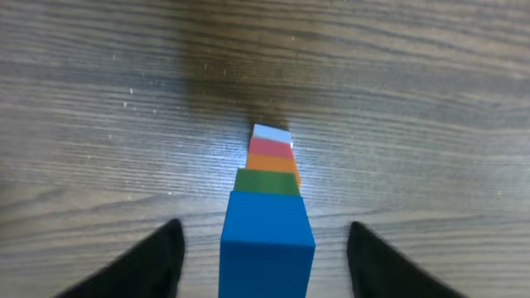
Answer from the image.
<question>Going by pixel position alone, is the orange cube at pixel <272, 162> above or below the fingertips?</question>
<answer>In the picture, the orange cube at pixel <272, 162> is above the fingertips.</answer>
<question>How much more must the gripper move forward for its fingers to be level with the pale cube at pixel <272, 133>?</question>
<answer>Approx. 3.6 inches.</answer>
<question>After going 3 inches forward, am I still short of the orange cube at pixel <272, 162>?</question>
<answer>Nope</answer>
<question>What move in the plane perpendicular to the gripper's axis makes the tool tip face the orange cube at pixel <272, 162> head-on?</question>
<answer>Move 0.1 inches to the right and 0.3 inches up to align with the orange cube at pixel <272, 162>.</answer>
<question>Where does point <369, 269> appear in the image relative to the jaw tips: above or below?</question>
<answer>Point <369, 269> appears below the jaw tips in the image.</answer>
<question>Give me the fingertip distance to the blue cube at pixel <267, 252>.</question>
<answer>Around 1.1 inches to the blue cube at pixel <267, 252>.</answer>
